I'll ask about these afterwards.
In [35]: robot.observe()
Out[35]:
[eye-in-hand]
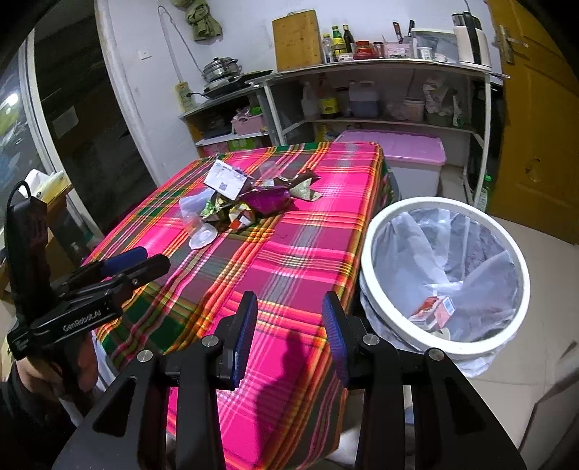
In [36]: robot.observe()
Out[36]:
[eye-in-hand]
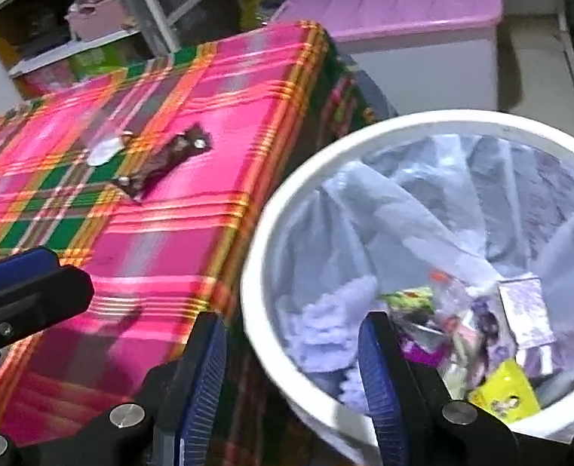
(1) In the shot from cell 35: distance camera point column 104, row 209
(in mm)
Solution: 2193
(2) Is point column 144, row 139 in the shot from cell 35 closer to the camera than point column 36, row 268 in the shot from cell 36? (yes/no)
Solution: no
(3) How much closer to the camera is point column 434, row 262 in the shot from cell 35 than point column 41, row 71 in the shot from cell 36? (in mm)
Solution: 1049
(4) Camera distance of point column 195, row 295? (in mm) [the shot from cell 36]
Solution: 244
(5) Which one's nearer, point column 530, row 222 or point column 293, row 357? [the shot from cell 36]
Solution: point column 293, row 357
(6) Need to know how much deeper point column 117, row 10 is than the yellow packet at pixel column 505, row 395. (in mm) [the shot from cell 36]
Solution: 797
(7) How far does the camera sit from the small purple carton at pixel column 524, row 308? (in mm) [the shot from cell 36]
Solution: 274
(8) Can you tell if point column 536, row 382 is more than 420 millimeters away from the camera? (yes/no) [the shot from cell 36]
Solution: no
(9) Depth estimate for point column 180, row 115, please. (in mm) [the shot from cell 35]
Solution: 1234
